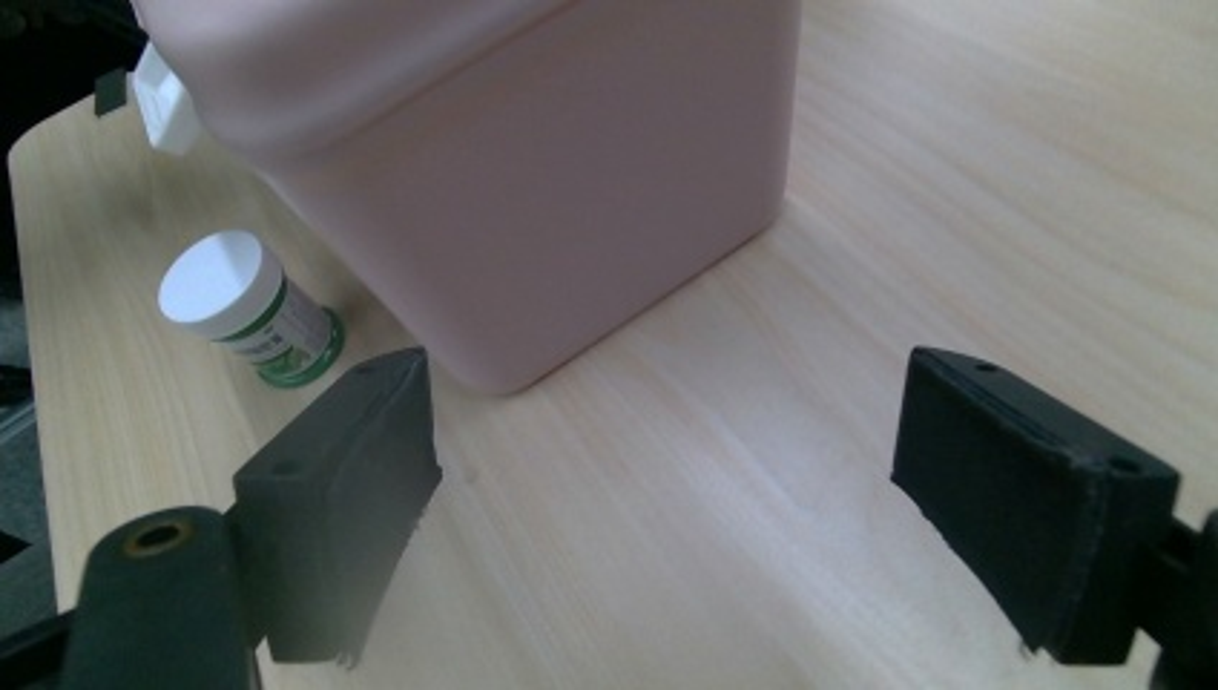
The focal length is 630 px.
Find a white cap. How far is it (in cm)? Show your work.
Location: (222, 280)
Endpoints: (182, 323), (261, 244)
Size in the image = sqrt((261 - 182)**2 + (323 - 244)**2) = 112 px
Actual size ~ 3.7 cm
Depth = focal length * actual size / size in the image = 630 * 3.7 / 112 = 20.8 cm
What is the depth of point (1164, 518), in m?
0.061
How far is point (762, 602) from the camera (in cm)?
17.9
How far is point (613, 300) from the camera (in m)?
0.220
